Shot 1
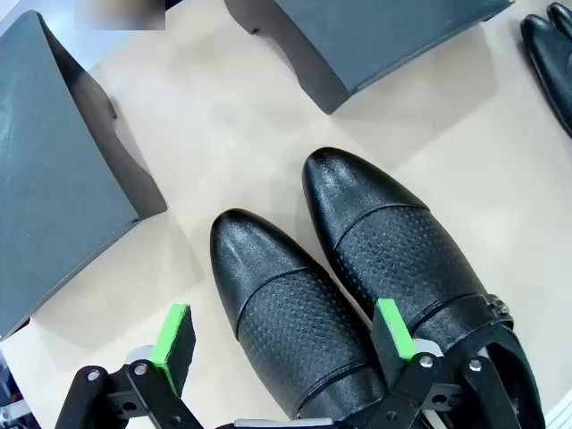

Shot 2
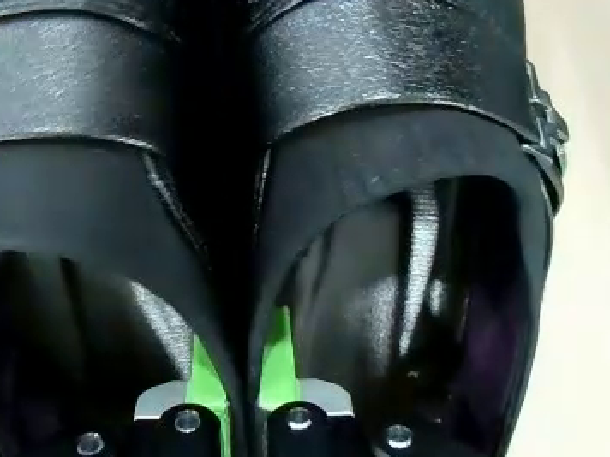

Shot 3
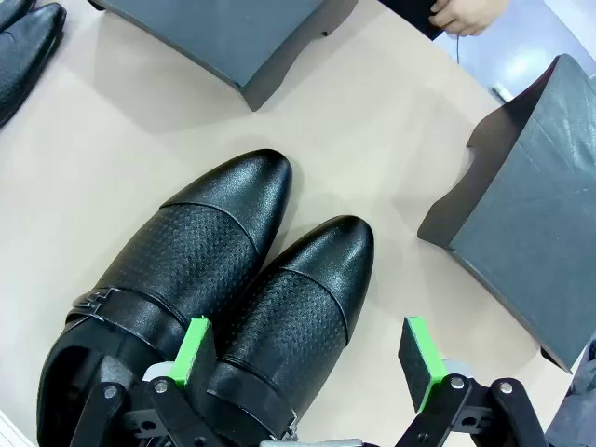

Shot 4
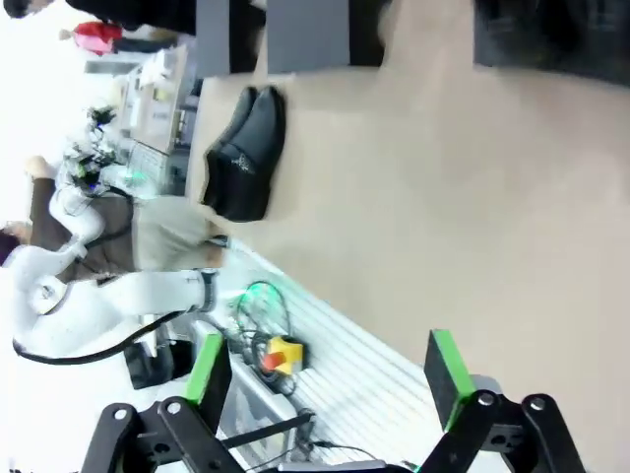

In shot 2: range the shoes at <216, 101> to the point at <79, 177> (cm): 4.1
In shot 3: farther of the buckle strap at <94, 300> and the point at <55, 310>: point at <55, 310>
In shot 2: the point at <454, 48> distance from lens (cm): 10.9
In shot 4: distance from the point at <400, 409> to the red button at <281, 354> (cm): 31.7
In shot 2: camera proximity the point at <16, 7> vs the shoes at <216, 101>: point at <16, 7>
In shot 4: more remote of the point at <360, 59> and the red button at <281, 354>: red button at <281, 354>
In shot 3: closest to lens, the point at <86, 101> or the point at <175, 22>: point at <175, 22>
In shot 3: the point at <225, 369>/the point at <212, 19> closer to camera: point at <225, 369>
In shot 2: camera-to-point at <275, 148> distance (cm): 10.9
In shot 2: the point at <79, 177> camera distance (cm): 9.4
